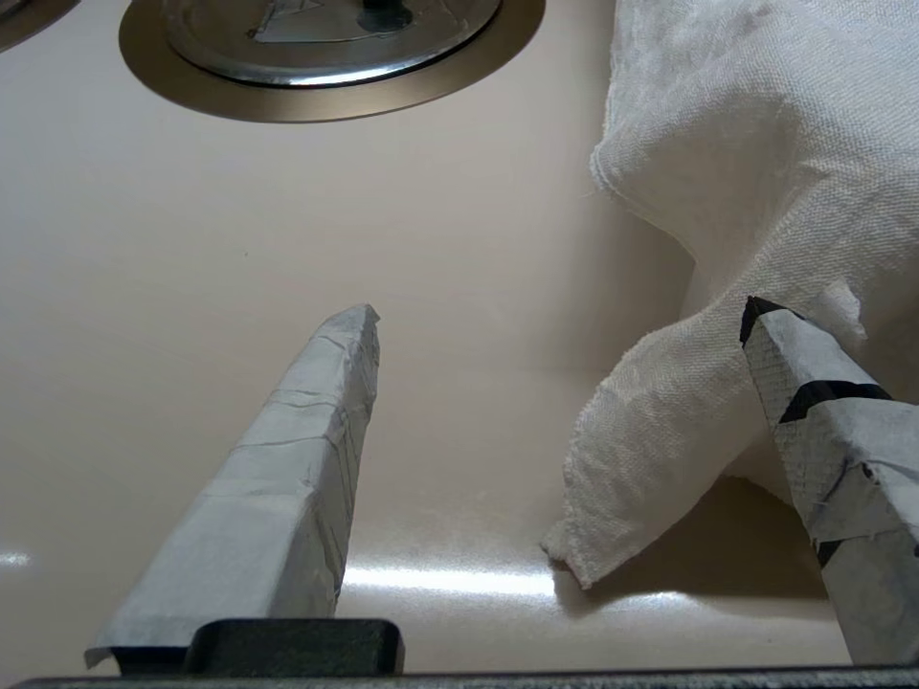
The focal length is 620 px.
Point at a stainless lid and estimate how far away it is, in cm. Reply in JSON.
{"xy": [264, 41], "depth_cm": 37.2}
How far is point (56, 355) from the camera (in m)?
0.257
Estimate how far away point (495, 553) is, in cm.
21.1
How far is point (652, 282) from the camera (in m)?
0.273
